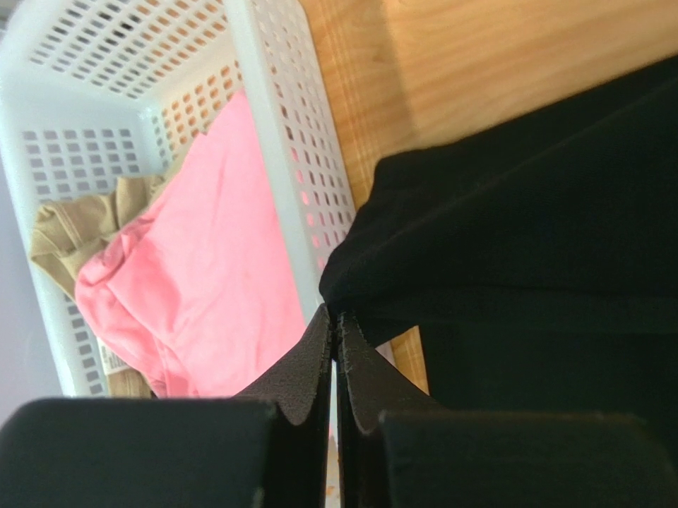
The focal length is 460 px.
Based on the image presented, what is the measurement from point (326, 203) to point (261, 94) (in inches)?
2.80

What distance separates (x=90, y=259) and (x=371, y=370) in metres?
0.300

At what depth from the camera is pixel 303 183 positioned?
22.0 cm

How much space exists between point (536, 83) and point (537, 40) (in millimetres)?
20

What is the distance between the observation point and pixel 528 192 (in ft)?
0.701

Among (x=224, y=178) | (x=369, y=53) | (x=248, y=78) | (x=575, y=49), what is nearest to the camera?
(x=248, y=78)

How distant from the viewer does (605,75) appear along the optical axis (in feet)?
0.683

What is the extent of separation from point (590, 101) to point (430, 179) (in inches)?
3.26

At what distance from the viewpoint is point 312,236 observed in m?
0.206

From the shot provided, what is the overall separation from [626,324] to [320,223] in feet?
0.492

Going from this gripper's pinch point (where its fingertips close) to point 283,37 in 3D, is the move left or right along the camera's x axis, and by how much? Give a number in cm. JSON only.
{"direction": "left", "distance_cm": 2.7}

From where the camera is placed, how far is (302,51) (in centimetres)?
25.5

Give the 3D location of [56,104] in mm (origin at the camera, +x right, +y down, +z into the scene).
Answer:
(-218, -115, 350)

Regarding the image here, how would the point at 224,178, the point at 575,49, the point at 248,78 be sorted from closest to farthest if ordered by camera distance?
the point at 248,78 < the point at 575,49 < the point at 224,178

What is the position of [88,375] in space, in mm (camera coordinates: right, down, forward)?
(-190, 92, 345)

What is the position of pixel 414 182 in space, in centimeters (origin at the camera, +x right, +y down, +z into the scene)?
(4.2, -4.0, 25.6)

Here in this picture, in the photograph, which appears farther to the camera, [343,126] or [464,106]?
[343,126]

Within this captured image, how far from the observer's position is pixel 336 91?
288mm

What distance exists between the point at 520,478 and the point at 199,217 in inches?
12.20

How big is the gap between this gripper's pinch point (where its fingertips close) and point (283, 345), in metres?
0.141

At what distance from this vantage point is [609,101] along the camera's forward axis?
0.206 metres

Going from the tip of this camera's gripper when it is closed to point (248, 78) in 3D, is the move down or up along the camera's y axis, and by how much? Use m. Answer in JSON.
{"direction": "up", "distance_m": 0.092}

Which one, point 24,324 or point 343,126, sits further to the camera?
point 24,324

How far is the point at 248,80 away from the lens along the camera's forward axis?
188 millimetres

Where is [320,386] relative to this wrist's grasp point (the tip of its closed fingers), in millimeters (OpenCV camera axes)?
(-2, 4, -65)

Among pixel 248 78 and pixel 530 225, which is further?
pixel 530 225

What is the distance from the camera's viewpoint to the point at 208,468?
1.20 inches
